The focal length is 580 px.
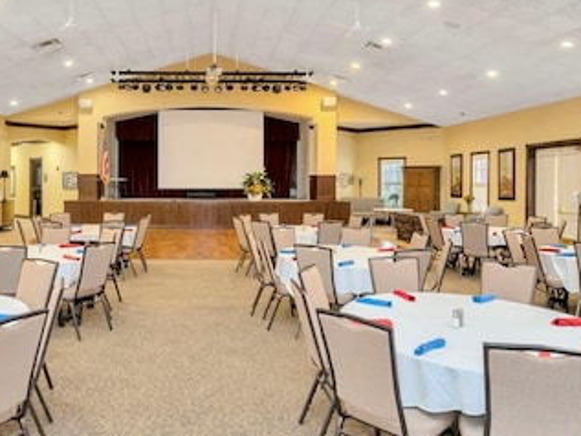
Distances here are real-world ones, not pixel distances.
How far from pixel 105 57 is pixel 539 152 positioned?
33.8 feet

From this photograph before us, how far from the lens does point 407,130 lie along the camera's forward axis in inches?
784

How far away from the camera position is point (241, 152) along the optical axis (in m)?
17.6

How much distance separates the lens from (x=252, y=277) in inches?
341

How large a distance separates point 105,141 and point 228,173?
3872 millimetres

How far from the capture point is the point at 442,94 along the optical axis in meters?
14.6

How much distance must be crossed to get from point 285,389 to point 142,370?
1.13 meters

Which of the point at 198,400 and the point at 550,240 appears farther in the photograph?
the point at 550,240

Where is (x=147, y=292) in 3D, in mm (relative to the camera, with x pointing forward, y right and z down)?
(7405, -1886, 963)

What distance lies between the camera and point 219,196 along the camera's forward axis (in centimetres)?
1839

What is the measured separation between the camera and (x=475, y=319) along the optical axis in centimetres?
346

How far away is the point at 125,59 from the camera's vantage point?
13596 millimetres

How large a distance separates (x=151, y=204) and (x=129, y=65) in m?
3.78

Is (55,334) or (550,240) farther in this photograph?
(550,240)

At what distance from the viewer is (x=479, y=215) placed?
14879 mm

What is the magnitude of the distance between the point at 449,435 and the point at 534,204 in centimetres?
1228

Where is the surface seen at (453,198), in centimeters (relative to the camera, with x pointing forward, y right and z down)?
(1859, 490, -65)

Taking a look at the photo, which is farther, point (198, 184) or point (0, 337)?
point (198, 184)

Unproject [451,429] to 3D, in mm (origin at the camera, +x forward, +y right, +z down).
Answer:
(2843, 718, 963)

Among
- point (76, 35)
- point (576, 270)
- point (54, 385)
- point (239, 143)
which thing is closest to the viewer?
point (54, 385)

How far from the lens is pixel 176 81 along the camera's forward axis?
12553 millimetres

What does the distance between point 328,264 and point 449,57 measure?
7525 millimetres

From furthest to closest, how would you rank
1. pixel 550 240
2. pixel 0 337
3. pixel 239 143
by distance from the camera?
pixel 239 143
pixel 550 240
pixel 0 337
